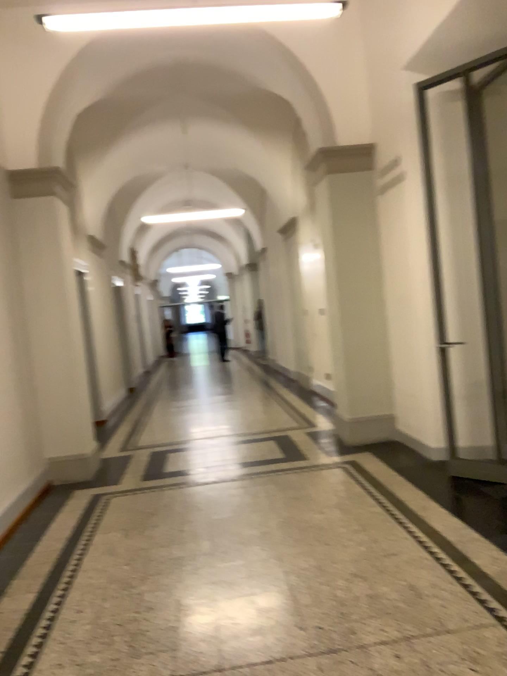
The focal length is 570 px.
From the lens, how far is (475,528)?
11.5 feet

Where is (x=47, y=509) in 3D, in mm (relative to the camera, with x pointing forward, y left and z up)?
(4633, 1684, -1413)

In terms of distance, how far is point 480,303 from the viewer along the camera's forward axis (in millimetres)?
4645

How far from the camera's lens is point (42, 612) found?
2.98m

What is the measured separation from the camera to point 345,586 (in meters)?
2.93

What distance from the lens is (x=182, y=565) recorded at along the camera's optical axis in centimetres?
339

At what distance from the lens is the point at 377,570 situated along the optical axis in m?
3.07

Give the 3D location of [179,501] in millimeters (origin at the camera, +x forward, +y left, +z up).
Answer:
(4602, 606, -1339)

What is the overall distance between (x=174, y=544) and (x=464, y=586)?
181 cm

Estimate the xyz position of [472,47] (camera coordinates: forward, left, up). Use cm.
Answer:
(403, -154, 204)

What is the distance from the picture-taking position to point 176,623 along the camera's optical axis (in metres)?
2.74

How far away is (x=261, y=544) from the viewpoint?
3588 millimetres

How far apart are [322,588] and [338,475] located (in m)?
1.99

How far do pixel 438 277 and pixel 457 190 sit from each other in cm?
78

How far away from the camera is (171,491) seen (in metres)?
4.89

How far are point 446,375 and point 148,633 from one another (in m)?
3.05
